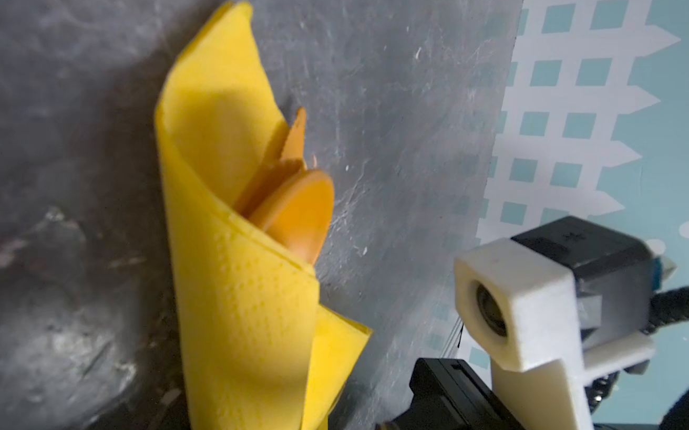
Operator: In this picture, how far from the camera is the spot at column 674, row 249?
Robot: About 0.506 meters
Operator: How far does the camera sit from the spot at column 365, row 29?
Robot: About 0.134 meters
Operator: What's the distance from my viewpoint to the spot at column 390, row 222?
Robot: About 0.198 meters
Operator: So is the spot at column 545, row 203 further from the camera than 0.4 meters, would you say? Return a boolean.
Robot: True
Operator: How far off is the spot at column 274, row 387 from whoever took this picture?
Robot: About 0.071 meters
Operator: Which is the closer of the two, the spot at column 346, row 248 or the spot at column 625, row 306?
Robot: The spot at column 625, row 306
